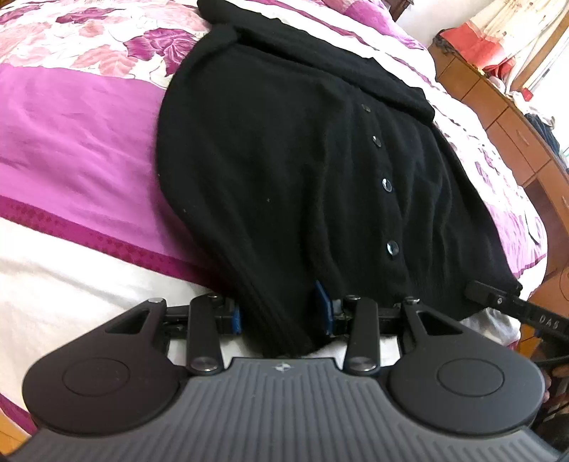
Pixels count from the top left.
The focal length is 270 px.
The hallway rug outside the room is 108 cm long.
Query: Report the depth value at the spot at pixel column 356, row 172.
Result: 0.208 m
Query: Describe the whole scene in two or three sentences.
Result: A black garment with a row of buttons is spread out on a bed with pink, purple and white floral bedding. A dark gripper reaches in from the bottom of the view, and another gripper is at the right edge near the garment. Brown wooden furniture with drawers stands in the background on the right.
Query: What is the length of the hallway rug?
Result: 108 cm
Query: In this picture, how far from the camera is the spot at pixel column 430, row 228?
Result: 0.220 m
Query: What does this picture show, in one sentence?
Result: It shows a black buttoned garment laid on colourful floral bedding, with dark grippers at its lower end and right side.
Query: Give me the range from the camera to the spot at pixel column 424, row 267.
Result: 0.197 m
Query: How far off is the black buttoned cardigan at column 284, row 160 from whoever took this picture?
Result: 0.175 m
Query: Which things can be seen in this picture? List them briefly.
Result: Black buttoned garment, floral bedding, two dark grippers, wooden drawers, curtain
